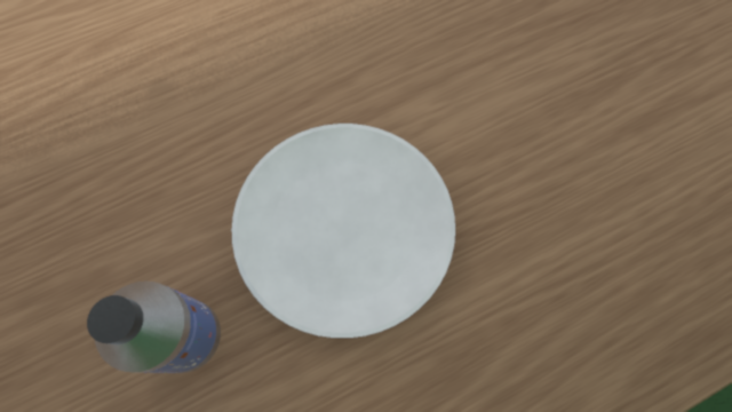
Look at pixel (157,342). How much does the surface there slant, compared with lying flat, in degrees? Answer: ~56°
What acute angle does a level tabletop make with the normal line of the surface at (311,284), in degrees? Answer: ~90°
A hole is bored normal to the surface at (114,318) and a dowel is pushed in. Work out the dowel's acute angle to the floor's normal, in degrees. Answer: ~0°
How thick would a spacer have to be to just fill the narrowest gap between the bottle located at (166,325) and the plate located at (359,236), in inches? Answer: ~1.5 inches
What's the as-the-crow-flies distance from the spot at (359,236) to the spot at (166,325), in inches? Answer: ~7.6 inches
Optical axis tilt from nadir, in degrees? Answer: ~19°
